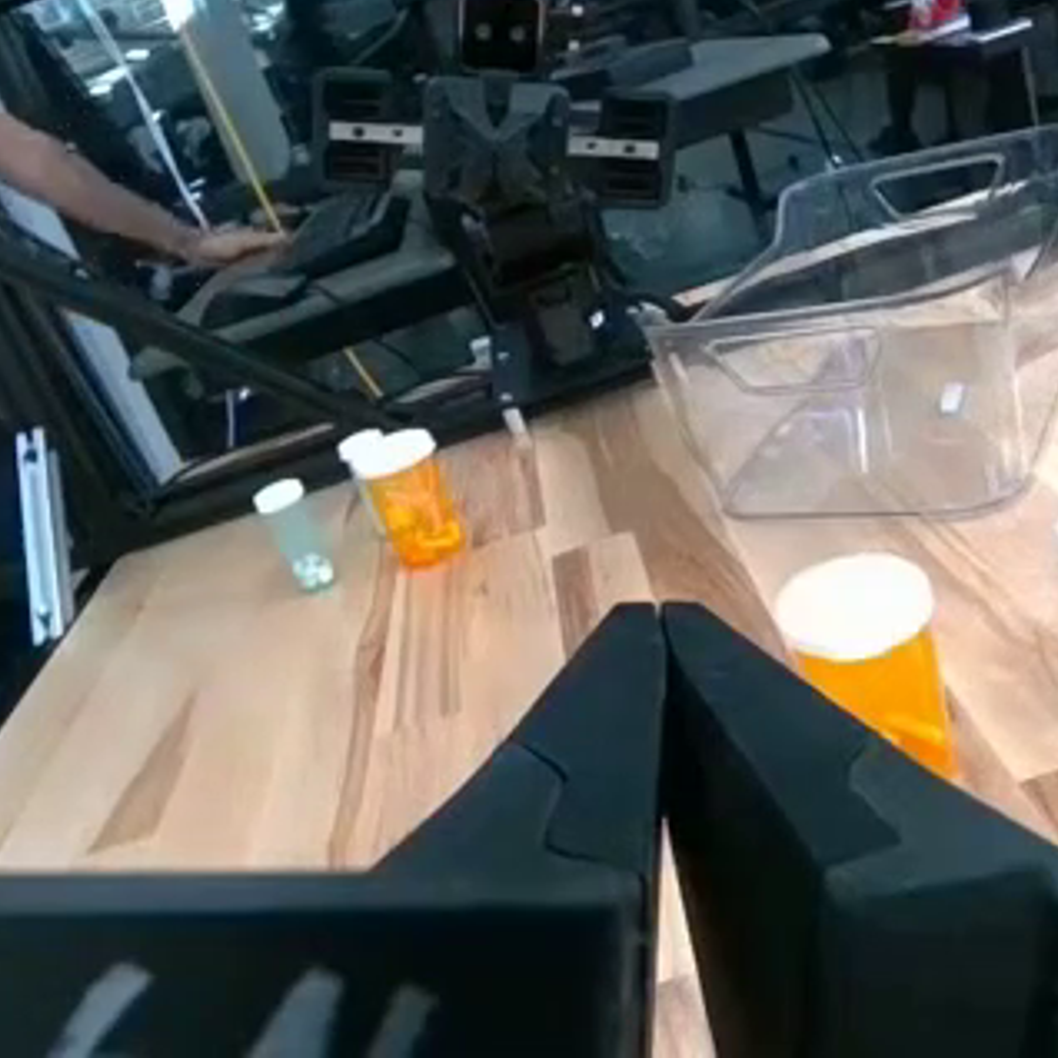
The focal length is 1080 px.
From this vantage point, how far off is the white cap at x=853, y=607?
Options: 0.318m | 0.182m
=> 0.318m
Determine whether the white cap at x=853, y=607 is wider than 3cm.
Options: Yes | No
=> Yes
